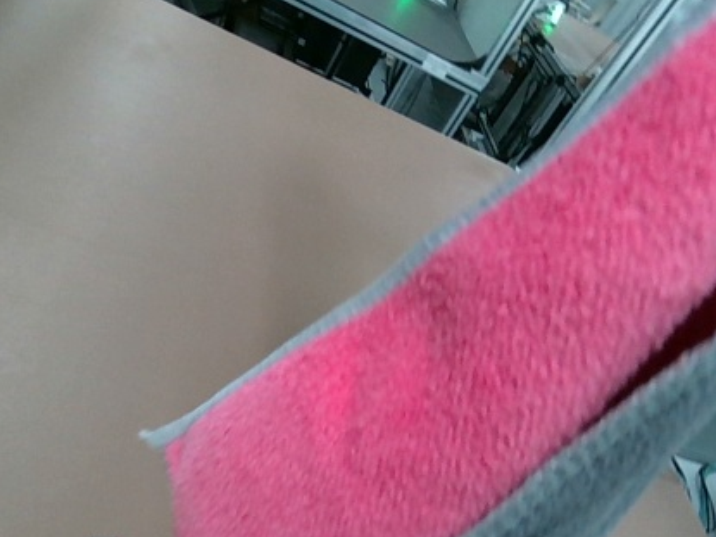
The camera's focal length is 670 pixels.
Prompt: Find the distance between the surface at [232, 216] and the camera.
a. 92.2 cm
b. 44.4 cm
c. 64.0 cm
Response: a

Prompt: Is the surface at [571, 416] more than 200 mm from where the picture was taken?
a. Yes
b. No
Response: b

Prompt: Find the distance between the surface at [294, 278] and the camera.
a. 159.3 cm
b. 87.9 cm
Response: b

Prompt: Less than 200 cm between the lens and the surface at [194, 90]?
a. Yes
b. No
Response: a

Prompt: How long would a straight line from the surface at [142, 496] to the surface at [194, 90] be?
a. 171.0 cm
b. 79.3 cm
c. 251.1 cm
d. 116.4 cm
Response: b

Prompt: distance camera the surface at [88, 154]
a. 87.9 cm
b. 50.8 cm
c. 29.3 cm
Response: a

